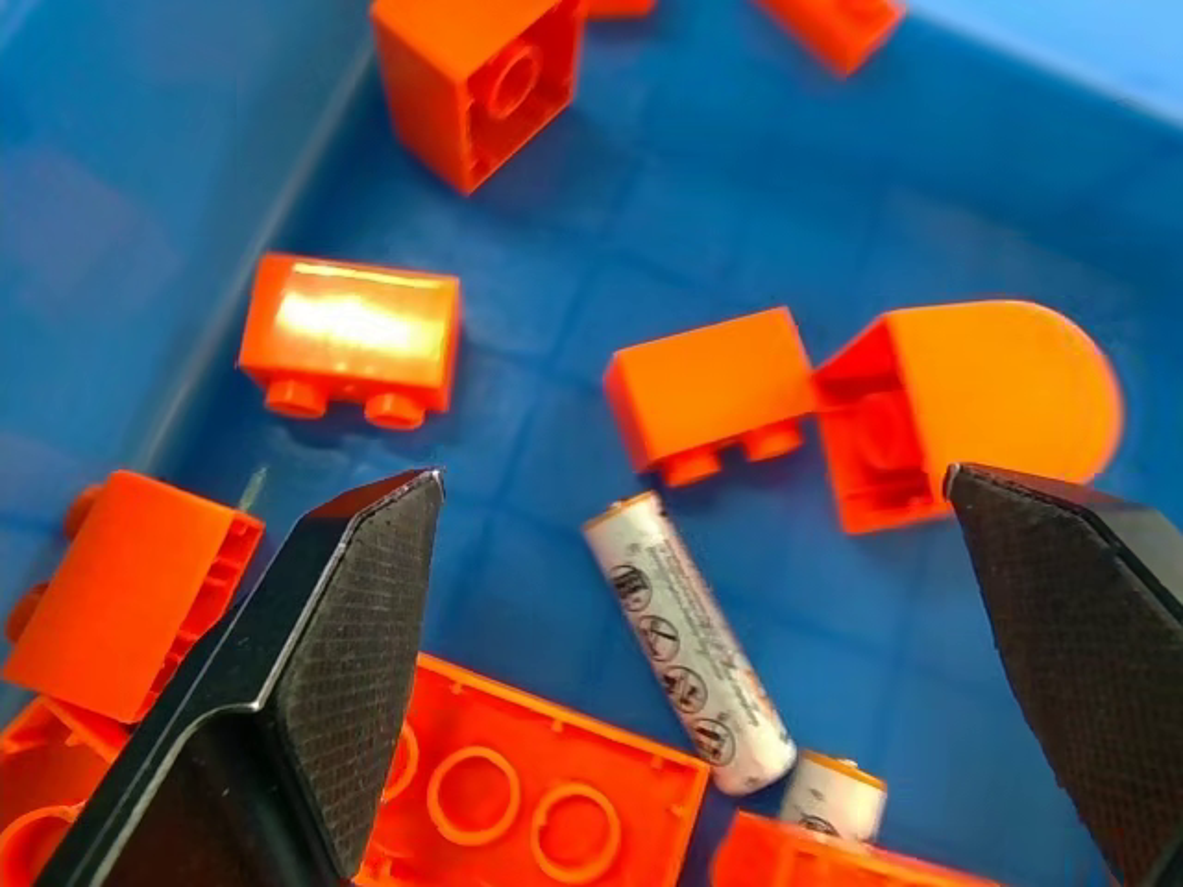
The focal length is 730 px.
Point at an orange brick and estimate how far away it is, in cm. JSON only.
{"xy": [520, 795], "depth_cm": 10.8}
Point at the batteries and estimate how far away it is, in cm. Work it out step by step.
Position in the image: (690, 640)
Edge pixels: (612, 504), (766, 784)
Span in pixels = sqrt((766 - 612)^2 + (784 - 504)^2) = 320 px
Physical span: about 5.2 cm
Distance = focal length * physical span / span in pixels = 730 * 5.2 / 320 = 11.9 cm
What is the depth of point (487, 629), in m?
0.126
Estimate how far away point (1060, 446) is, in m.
0.112
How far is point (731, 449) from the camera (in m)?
0.139
